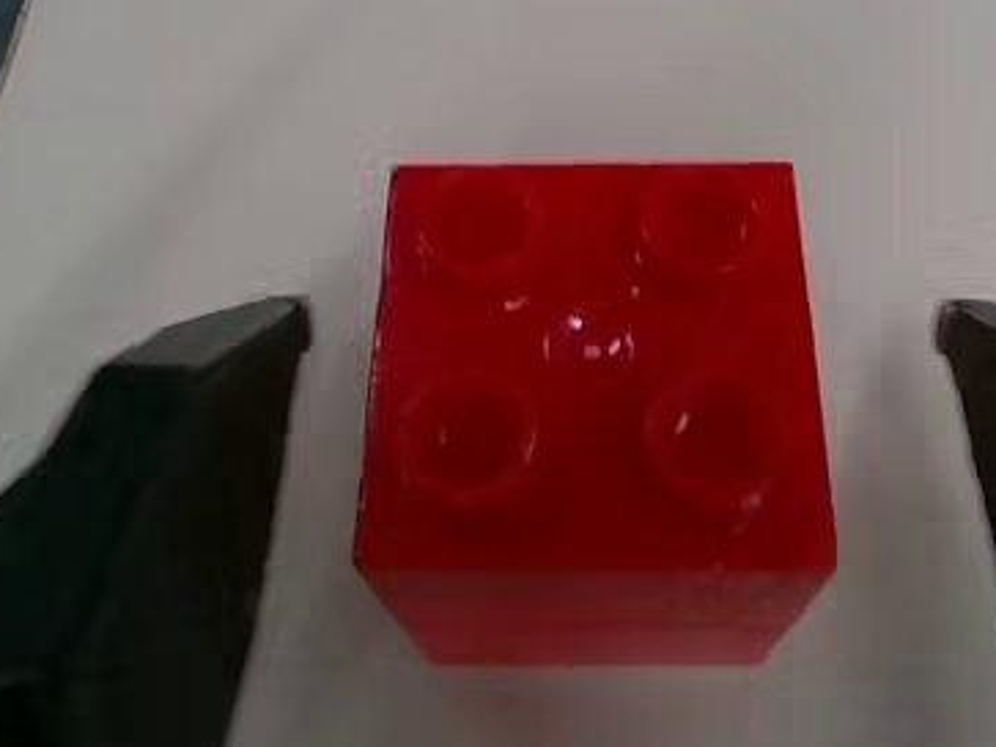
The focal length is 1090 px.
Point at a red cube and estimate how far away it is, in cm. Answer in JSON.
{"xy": [599, 396], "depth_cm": 7.8}
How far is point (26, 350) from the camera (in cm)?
11.4
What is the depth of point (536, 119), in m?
0.13
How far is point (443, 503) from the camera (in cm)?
7.4
